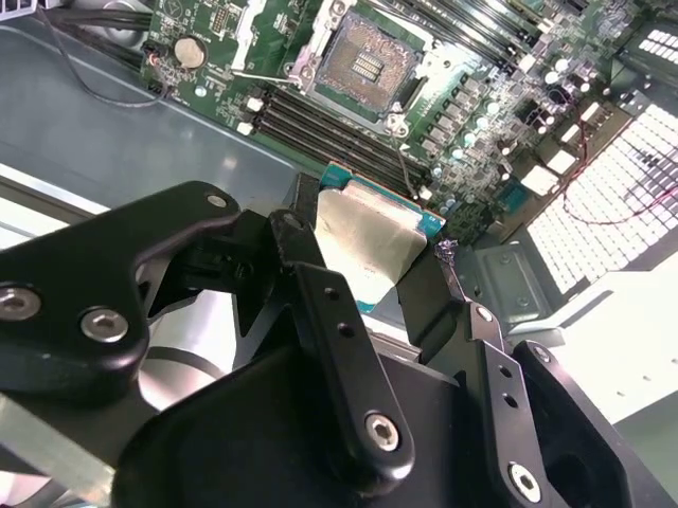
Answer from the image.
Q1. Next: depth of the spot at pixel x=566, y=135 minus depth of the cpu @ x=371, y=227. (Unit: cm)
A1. Approx. 15.4 centimeters.

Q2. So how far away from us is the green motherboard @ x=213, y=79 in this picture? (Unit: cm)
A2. Approx. 30.3 centimeters.

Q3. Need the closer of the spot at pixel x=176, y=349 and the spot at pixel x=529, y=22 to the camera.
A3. The spot at pixel x=529, y=22.

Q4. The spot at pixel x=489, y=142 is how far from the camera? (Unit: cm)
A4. Approx. 32.1 centimeters.

